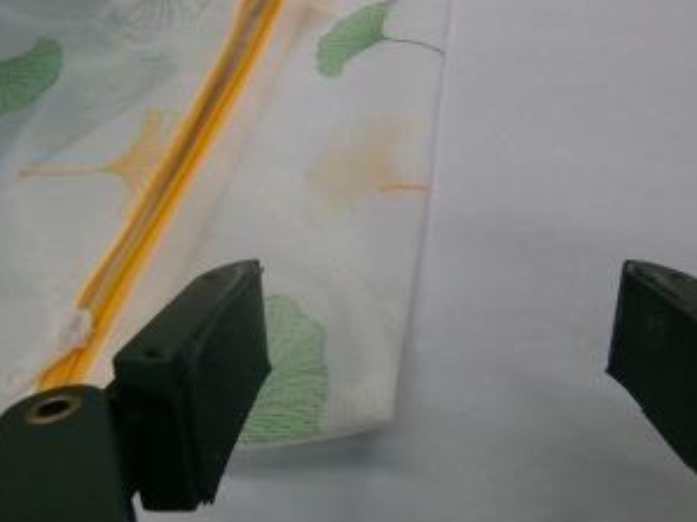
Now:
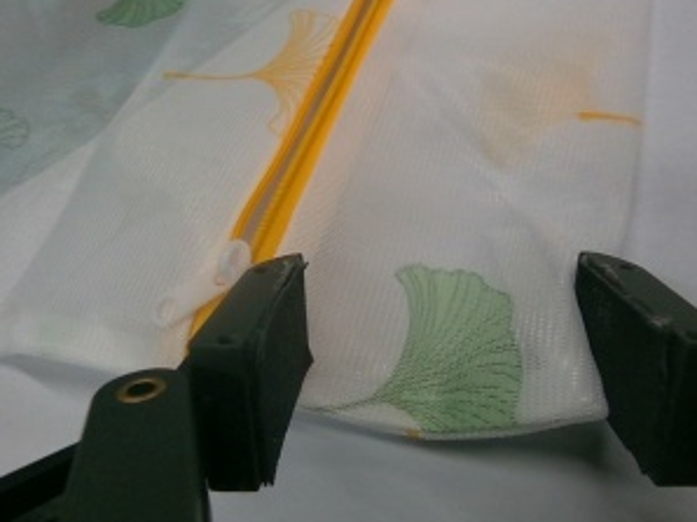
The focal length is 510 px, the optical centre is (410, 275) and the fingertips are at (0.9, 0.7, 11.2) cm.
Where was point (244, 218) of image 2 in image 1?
[89, 290]
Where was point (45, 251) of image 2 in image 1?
out of view
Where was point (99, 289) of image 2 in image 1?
out of view
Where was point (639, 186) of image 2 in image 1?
[425, 238]
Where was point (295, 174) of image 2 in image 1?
[139, 250]
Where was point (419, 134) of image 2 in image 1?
[258, 210]
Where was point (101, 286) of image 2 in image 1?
out of view
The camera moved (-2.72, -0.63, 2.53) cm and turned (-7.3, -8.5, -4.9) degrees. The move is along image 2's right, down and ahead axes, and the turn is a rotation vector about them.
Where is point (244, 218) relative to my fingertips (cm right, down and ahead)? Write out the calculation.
Same point in image 1: (89, 290)
Lens distortion: small
Corrected for the turn = (89, 290) rotated by (7.3, 8.5, 4.9) degrees = (187, 204)
Shift in x = 187 - 244 = -57 px
Pixels from centre = 187 - 410 = -223 px
Depth = (focal length * move right - pixels from centre * move ahead) / shift = (510 * (-2.72) - (-223) * 2.53) / (-57) = (-1387.2 - (-564.19)) / (-57) = -823.01 / (-57) = 14.4 cm
Right of the camera = (x - centre x) * depth / focal length = (244 - 410) * 14.4 / 510 = -4.7 cm
Down from the camera = (y - centre y) * depth / focal length = (218 - 275) * 14.4 / 510 = -1.6 cm
Offset = (right, down, depth) - fingertips = (-4.7, -1.6, 14.4) - (0.9, 0.7, 11.2) = (-5.6, -2.3, 3.2) cm
Between the fingers? no
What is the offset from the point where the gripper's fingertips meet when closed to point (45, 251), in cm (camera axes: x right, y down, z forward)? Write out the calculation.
Same point in image 1: out of view, so can't triangulate
Depth by eye ≈ 16.6 cm
Right of the camera = (x - centre x) * depth / focal length = (45 - 410) * 16.6 / 510 = -11.9 cm
Down from the camera = (y - centre y) * depth / focal length = (251 - 275) * 16.6 / 510 = -0.8 cm
Offset = (right, down, depth) - fingertips = (-11.9, -0.8, 16.6) - (0.9, 0.7, 11.2) = (-12.8, -1.5, 5.4) cm
Between the fingers? no
